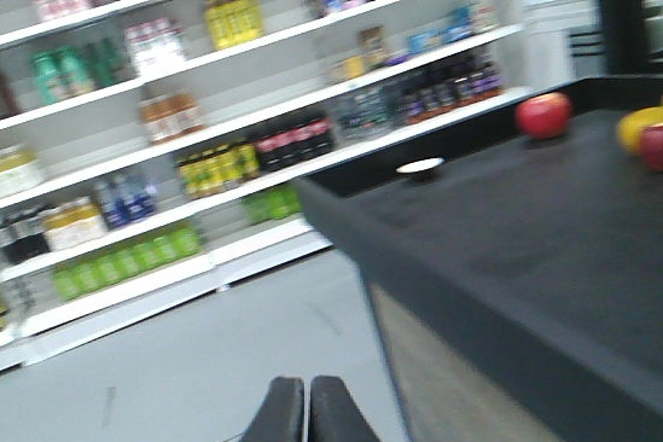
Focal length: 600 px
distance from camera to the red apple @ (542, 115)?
The distance from the camera to the red apple @ (542, 115) is 119.1 centimeters.
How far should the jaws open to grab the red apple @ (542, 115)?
The span of the red apple @ (542, 115) from edge to edge is 10.7 centimeters.
